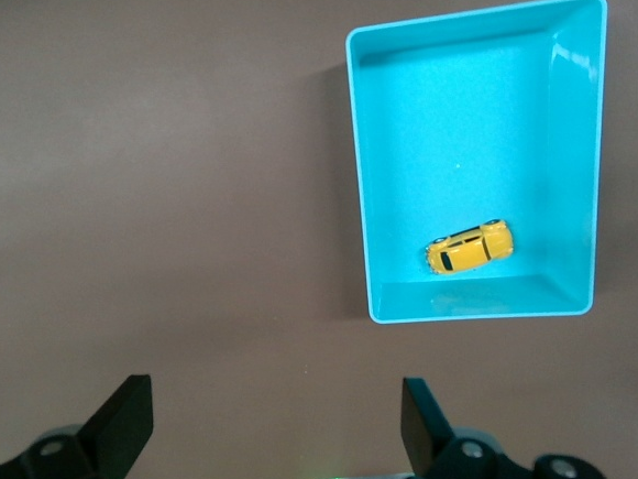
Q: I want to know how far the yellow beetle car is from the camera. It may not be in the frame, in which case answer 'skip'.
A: 53.2 cm
